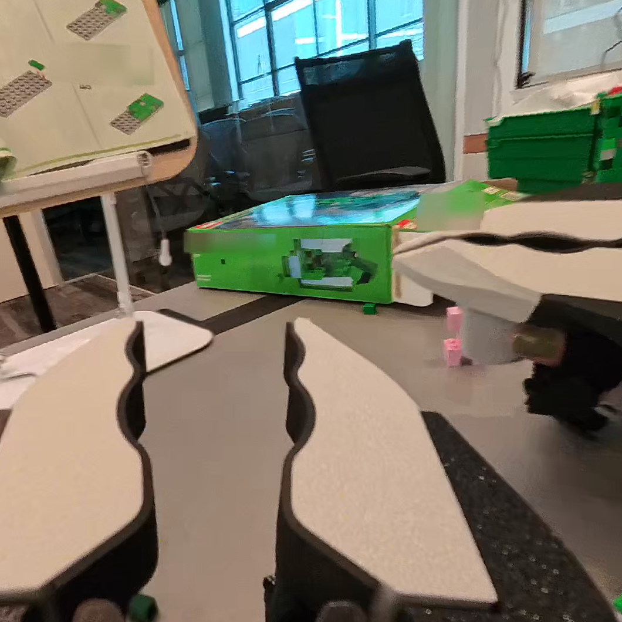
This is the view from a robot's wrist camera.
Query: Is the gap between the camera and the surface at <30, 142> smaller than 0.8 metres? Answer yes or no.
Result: Yes
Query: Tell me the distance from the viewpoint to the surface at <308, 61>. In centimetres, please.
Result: 140 centimetres
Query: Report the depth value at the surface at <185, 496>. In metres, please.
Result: 0.24 metres
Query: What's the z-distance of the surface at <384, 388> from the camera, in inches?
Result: 4 inches
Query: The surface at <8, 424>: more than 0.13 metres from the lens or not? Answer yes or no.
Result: No
